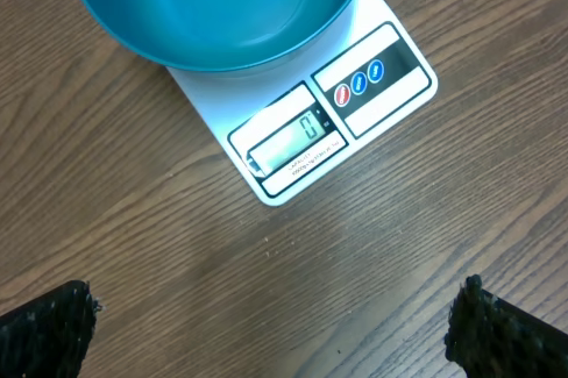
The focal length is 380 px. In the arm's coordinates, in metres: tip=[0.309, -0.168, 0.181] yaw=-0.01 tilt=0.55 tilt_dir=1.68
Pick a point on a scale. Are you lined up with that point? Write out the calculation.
Scale: at (296, 111)
Where the gripper would land: (294, 236)
Error right in the picture ~ 0.001 m
Error up in the picture ~ 0.089 m
Picture right, in the arm's axes = (cos(yaw), sin(yaw)) = (cos(-0.01), sin(-0.01)) = (1.000, -0.010)
Picture up, in the arm's axes = (-sin(yaw), cos(yaw)) = (0.010, 1.000)
Move = error right * picture right + error up * picture up = 0.001 * (1.000, -0.010) + 0.089 * (0.010, 1.000) = (0.002, 0.089) m
Target = tip + move = (0.309, -0.168) + (0.002, 0.089) = (0.311, -0.079) m
Length of the move = sqrt(0.002**2 + 0.089**2) = 0.089 m
Lined up (within 0.02 m)? 0.089 >= 0.02, so no
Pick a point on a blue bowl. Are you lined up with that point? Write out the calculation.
Blue bowl: at (211, 15)
Where the gripper would land: (294, 236)
Error right in the picture ~ -0.058 m
Error up in the picture ~ 0.154 m
Picture right, in the arm's axes = (cos(yaw), sin(yaw)) = (cos(-0.01), sin(-0.01)) = (1.000, -0.010)
Picture up, in the arm's axes = (-sin(yaw), cos(yaw)) = (0.010, 1.000)
Move = error right * picture right + error up * picture up = -0.058 * (1.000, -0.010) + 0.154 * (0.010, 1.000) = (-0.056, 0.155) m
Target = tip + move = (0.309, -0.168) + (-0.056, 0.155) = (0.253, -0.013) m
Length of the move = sqrt((-0.056)**2 + 0.155**2) = 0.165 m
Lined up (within 0.02 m)? 0.165 >= 0.02, so no
